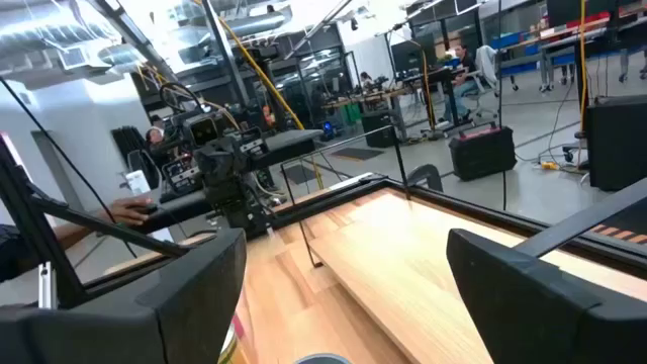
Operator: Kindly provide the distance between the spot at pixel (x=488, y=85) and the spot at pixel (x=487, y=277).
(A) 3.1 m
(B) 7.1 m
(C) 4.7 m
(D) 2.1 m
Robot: (C) 4.7 m
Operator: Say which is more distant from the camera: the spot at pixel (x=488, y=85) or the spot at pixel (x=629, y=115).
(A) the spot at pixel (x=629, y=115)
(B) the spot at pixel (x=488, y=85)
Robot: (B) the spot at pixel (x=488, y=85)
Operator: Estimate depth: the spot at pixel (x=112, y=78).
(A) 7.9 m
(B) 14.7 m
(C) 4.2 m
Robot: (C) 4.2 m
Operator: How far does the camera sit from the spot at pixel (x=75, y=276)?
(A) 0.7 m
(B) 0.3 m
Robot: (A) 0.7 m
